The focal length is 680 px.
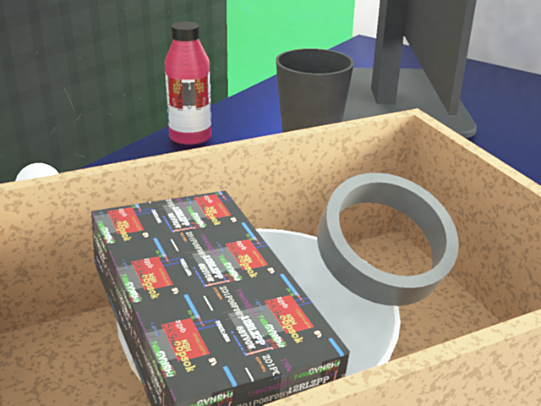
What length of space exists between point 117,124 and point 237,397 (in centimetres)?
93.2

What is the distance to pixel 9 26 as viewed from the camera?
963mm

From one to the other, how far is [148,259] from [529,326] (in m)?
0.215

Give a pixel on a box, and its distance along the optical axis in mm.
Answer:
[210, 305], 373 mm

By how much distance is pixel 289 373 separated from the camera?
33.7cm

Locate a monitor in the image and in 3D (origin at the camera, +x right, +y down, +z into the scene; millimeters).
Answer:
(435,52), at (167, -152, 687)

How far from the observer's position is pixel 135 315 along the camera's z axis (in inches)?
14.36

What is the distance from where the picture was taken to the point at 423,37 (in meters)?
0.738

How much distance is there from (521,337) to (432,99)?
1.961 feet

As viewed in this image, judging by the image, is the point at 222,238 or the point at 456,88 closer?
the point at 222,238

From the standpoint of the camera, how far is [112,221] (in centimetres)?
43.7

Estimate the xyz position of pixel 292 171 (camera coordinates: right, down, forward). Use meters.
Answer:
(0.018, -0.026, 0.550)

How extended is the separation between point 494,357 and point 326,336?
0.086 metres

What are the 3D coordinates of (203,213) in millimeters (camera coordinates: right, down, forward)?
(-45, 7, 454)

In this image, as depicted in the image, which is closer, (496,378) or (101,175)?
(496,378)

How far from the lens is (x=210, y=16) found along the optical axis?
1.309 m

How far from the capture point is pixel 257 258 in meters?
0.415

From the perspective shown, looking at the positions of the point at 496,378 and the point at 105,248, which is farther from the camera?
the point at 105,248

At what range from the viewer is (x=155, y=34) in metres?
1.204

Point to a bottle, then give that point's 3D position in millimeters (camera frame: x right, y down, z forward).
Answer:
[188,86], at (-91, -129, 757)
